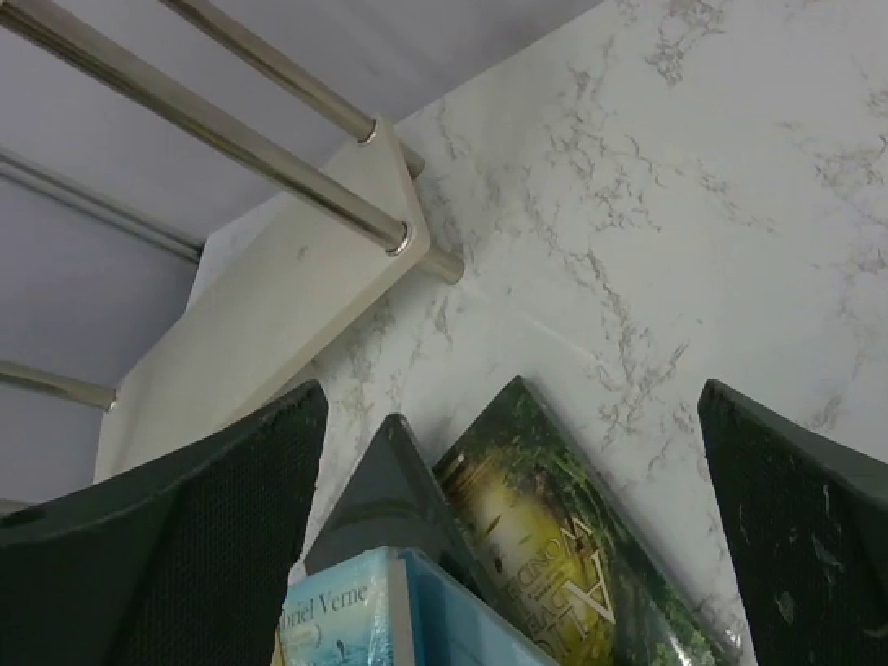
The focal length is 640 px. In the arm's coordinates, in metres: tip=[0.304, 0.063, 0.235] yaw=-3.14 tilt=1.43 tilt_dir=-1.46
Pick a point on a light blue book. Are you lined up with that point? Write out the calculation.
Light blue book: at (349, 627)
Spot straight below the gripper: (802, 535)
Offset right in the picture ≈ -0.198 m
Offset up in the picture ≈ -0.037 m
Picture right, in the arm's axes = (cos(yaw), sin(yaw)) = (cos(-3.14), sin(-3.14)) = (-1.000, -0.002)
Picture up, in the arm's axes = (-sin(yaw), cos(yaw)) = (0.002, -1.000)
Move = offset right × picture right + offset up × picture up = -0.198 × (-1.000, -0.002) + (-0.037) × (0.002, -1.000) = (0.198, 0.037) m
Goal = tip + move = (0.304, 0.063) + (0.198, 0.037) = (0.502, 0.100) m
Distance to move = √(0.198² + 0.037²) = 0.201 m
Lined up (within 0.02 m)? 0.201 ≥ 0.02, so no
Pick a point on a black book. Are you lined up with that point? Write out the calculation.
Black book: at (393, 505)
Spot straight below the gripper: (802, 535)
Offset right in the picture ≈ -0.249 m
Offset up in the picture ≈ 0.043 m
Picture right, in the arm's axes = (cos(yaw), sin(yaw)) = (cos(-3.14), sin(-3.14)) = (-1.000, -0.002)
Picture up, in the arm's axes = (-sin(yaw), cos(yaw)) = (0.002, -1.000)
Move = offset right × picture right + offset up × picture up = -0.249 × (-1.000, -0.002) + 0.043 × (0.002, -1.000) = (0.249, -0.043) m
Goal = tip + move = (0.304, 0.063) + (0.249, -0.043) = (0.553, 0.020) m
Distance to move = √(0.249² + (-0.043)²) = 0.253 m
Lined up (within 0.02 m)? 0.253 ≥ 0.02, so no
